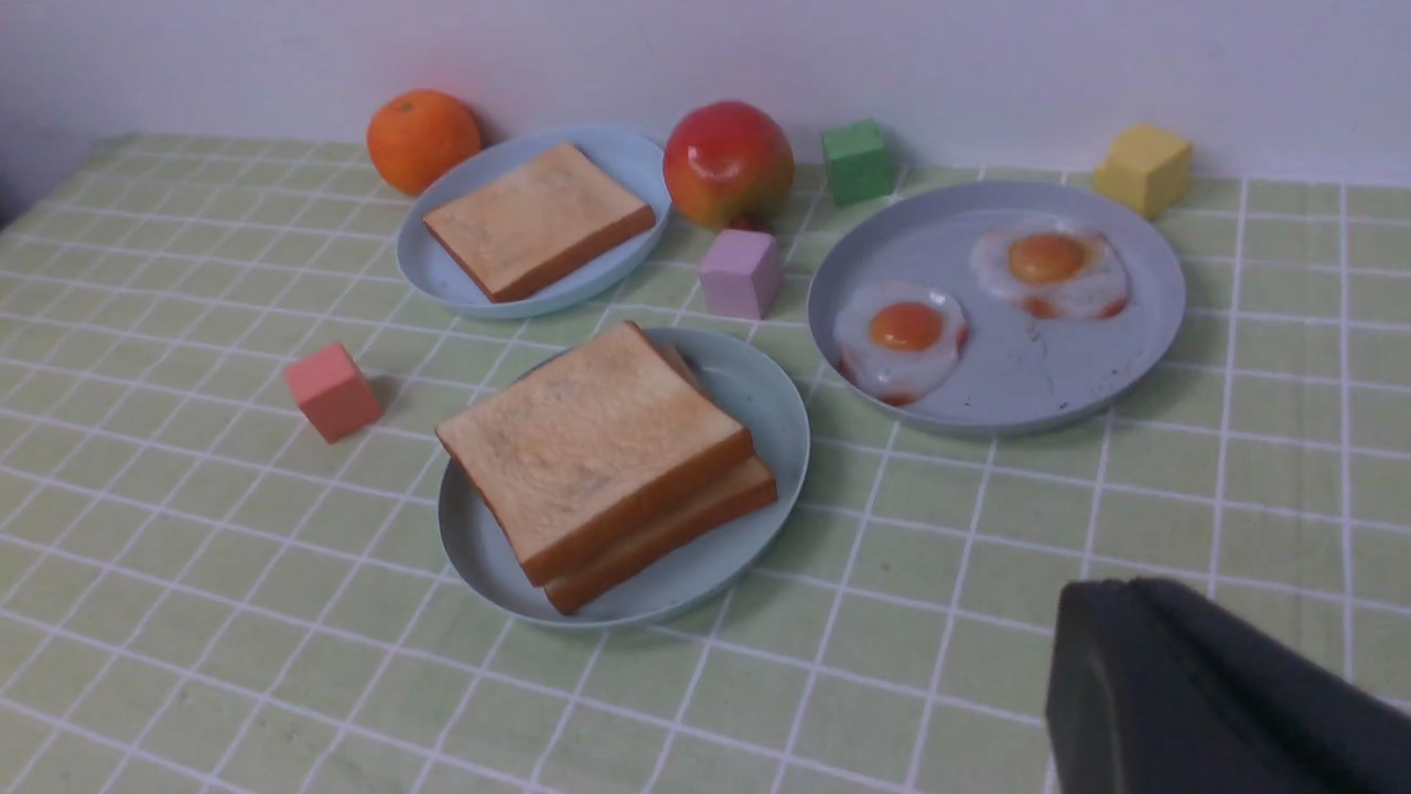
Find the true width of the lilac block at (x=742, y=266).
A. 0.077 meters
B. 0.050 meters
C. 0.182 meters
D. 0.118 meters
B. 0.050 meters
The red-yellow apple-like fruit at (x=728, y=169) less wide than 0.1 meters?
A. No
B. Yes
B. Yes
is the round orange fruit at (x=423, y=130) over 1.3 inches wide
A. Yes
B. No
A. Yes
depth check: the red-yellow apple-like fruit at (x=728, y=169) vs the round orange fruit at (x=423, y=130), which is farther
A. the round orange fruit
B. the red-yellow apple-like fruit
A. the round orange fruit
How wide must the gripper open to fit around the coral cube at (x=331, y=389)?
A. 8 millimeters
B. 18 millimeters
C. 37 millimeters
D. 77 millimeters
C. 37 millimeters
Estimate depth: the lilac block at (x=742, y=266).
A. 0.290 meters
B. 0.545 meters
B. 0.545 meters
